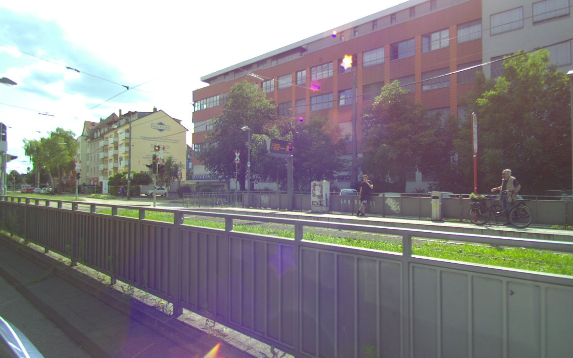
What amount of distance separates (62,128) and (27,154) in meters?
12.5

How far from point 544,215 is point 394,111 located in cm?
1659

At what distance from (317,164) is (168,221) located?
711 inches

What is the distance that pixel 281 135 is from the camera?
3079cm

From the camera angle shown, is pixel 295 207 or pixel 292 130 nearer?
pixel 295 207

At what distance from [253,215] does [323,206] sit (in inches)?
127

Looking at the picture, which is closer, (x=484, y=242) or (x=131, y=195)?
(x=484, y=242)

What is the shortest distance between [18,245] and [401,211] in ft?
39.7

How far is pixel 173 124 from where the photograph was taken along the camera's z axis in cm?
7234

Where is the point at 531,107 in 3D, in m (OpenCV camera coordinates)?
(14.35, -4.09, 19.64)

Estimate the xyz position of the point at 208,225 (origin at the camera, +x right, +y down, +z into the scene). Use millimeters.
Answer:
(-2961, 1706, 12213)

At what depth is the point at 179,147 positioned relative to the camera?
7341cm

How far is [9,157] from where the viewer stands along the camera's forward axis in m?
16.8

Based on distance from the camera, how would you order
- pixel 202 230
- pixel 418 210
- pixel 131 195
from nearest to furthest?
pixel 202 230 < pixel 418 210 < pixel 131 195

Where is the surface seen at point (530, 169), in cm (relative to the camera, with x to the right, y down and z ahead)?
(1609, -62, 2204)

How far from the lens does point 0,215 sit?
27.1ft

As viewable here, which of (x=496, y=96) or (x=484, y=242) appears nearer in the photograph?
(x=484, y=242)

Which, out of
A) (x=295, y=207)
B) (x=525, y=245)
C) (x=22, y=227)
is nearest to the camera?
(x=22, y=227)

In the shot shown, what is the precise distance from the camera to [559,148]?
63.7 feet

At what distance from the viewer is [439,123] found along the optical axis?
24.4 meters

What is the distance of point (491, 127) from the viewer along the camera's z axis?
21080mm

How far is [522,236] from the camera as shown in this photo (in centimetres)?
874

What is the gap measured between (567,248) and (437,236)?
291cm
